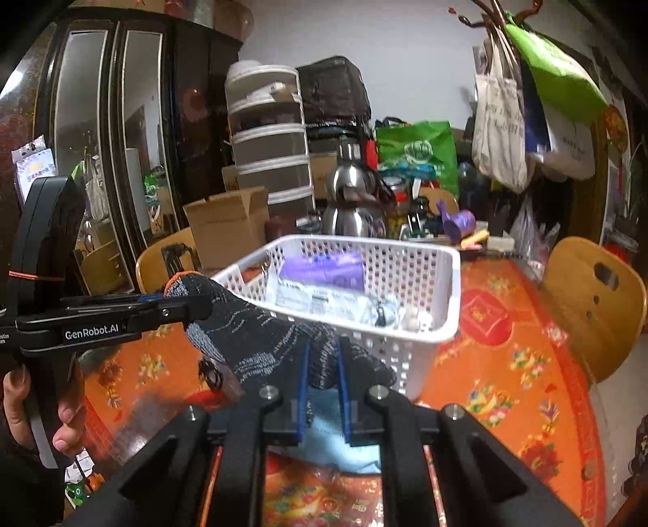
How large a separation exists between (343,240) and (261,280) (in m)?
0.15

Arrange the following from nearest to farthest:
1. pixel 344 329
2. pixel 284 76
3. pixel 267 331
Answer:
pixel 267 331
pixel 344 329
pixel 284 76

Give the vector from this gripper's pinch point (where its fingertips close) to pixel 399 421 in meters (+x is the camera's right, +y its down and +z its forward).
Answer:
(0.022, 0.005, -0.068)

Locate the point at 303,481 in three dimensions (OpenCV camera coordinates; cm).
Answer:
(-1.7, 20.2, 18.5)

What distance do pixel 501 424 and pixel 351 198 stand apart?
19.34 inches

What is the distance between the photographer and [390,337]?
0.20 meters

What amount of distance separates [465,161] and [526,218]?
1.625 feet

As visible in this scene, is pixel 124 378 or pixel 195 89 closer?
pixel 124 378

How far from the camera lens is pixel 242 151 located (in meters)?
0.65

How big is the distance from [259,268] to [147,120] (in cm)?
279.2

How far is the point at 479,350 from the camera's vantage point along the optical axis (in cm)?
30.2

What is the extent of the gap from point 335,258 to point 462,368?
0.815 feet

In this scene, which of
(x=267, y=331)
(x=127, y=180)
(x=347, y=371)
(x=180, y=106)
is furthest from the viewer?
(x=180, y=106)

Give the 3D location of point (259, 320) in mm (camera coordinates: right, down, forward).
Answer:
(-43, 30, 172)

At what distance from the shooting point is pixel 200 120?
1.02 metres

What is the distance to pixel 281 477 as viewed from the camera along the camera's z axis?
190 mm

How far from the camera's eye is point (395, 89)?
1104 millimetres

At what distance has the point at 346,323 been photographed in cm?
21.1

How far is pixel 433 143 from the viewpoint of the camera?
923 mm

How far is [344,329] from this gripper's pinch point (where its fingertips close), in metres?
0.09

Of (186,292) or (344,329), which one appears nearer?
(186,292)

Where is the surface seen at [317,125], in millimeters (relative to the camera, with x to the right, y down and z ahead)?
(-16, -704, 1000)

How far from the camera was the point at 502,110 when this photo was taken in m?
0.50

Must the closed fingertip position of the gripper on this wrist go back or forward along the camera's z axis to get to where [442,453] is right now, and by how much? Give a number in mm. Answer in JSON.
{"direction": "back", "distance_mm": 75}

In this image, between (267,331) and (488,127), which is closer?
(267,331)

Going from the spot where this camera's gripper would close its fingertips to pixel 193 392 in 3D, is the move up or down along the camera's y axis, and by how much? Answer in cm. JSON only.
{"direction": "down", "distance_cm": 12.8}

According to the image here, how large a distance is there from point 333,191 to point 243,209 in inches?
8.83
